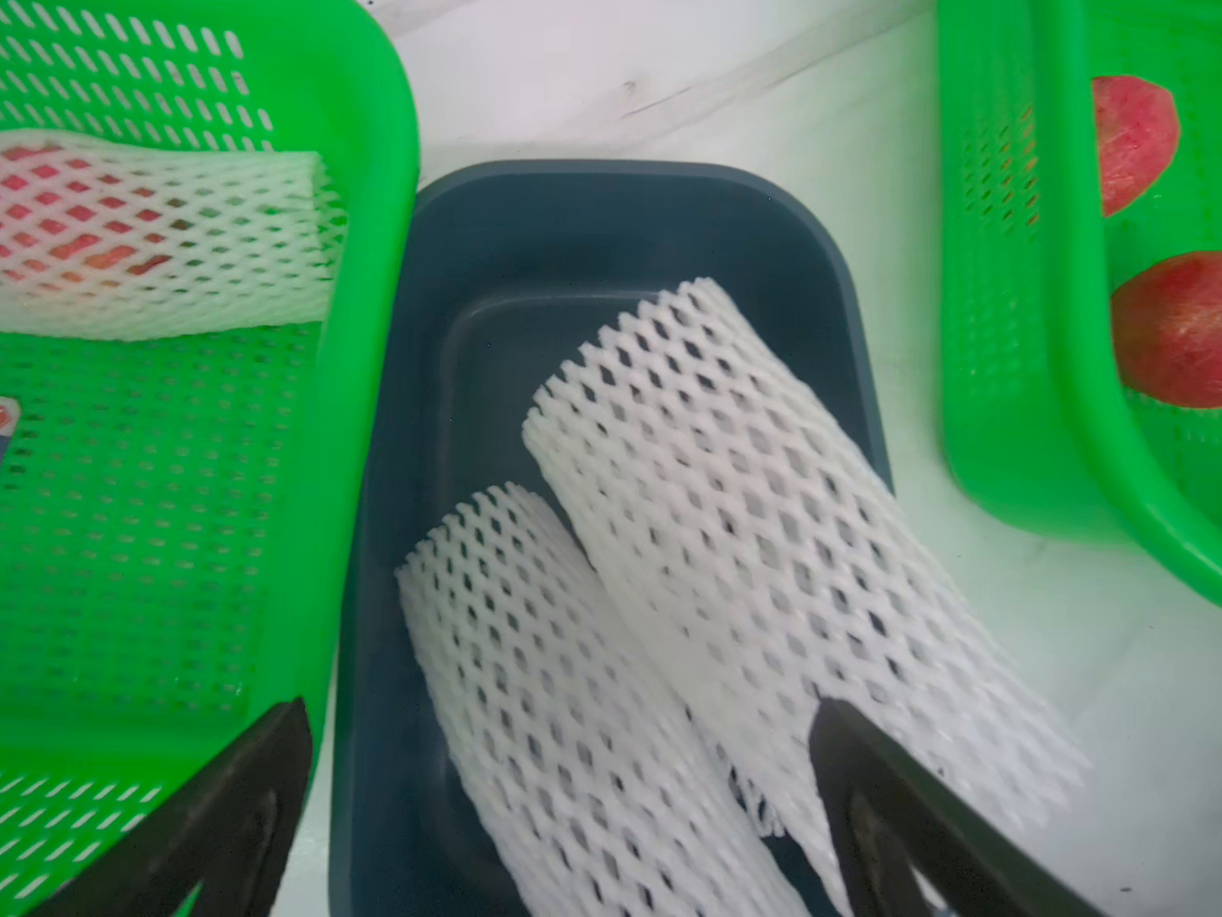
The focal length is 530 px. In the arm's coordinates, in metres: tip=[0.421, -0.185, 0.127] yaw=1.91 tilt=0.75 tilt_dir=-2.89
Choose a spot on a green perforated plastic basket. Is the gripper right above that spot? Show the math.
Green perforated plastic basket: at (65, 625)
Going straight down, the gripper lands at: (551, 688)
Offset right in the image ≈ -0.175 m
Offset up in the image ≈ 0.013 m
Image right, in the arm's axes = (cos(yaw), sin(yaw)) = (cos(1.91), sin(1.91)) = (-0.333, 0.943)
Image up, in the arm's axes = (-sin(yaw), cos(yaw)) = (-0.943, -0.333)
Move = offset right * image right + offset up * image up = -0.175 * (-0.333, 0.943) + 0.013 * (-0.943, -0.333) = (0.046, -0.169) m
Goal = tip + move = (0.421, -0.185) + (0.046, -0.169) = (0.467, -0.354) m
Distance to move = sqrt(0.046^2 + (-0.169)^2) = 0.175 m
Lined up (within 0.02 m)? 0.175 >= 0.02, so no
